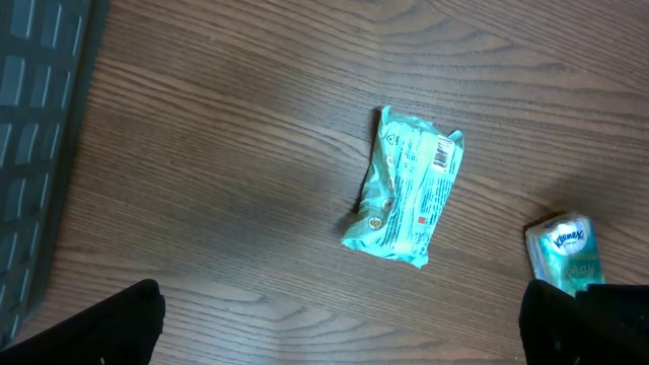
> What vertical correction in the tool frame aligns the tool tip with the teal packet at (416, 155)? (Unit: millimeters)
26 millimeters down
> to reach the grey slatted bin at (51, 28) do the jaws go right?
no
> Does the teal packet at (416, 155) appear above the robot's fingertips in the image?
yes
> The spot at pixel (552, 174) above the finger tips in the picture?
yes
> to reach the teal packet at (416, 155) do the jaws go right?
yes
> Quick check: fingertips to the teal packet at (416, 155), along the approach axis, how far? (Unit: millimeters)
around 181 millimeters
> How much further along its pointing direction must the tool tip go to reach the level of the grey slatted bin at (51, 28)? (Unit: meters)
around 0.139 meters
